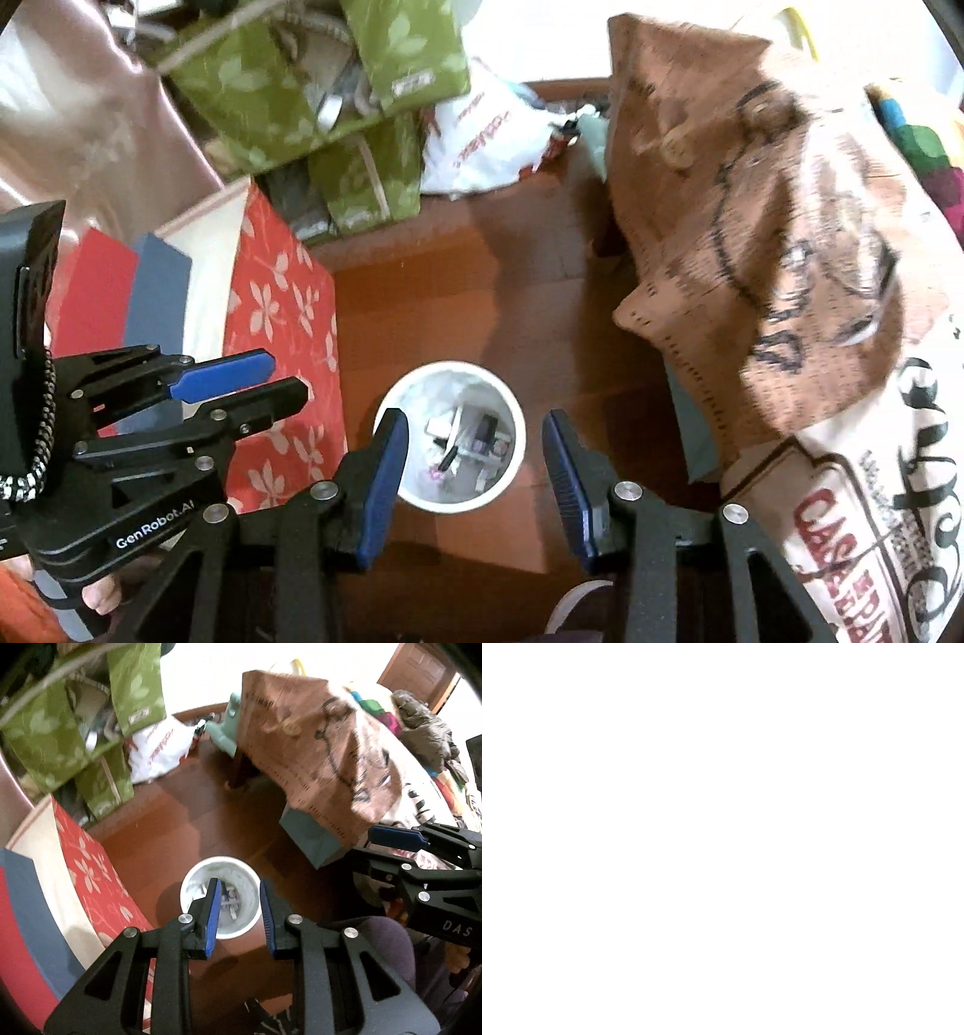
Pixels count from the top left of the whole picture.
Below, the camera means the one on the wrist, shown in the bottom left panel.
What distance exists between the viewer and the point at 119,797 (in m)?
0.563

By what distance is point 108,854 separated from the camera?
1.725ft

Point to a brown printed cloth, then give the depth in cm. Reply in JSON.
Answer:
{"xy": [325, 742], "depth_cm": 29.4}

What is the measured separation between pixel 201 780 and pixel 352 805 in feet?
1.948

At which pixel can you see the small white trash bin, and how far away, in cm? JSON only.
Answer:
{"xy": [193, 880], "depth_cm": 43.2}

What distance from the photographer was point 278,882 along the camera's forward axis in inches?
24.38

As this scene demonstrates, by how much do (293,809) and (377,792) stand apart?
0.350 m

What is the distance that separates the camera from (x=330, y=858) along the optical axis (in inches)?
23.83

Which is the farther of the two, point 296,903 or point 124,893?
point 296,903

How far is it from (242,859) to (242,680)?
0.552 metres

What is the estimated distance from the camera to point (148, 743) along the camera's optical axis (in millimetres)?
567

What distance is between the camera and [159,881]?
1.763ft

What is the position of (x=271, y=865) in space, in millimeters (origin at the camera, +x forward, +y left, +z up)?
(637, -102, -99)

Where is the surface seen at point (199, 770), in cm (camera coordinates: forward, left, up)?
(75.0, 18.5, 29.2)

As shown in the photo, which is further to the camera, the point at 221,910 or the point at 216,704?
the point at 216,704

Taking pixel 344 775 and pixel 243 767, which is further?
pixel 243 767

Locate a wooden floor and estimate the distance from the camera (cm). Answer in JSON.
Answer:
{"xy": [187, 830], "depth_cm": 63.0}

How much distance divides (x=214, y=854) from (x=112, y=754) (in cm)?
48.0

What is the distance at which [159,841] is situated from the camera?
59.1 cm

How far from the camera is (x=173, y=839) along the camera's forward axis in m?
0.605
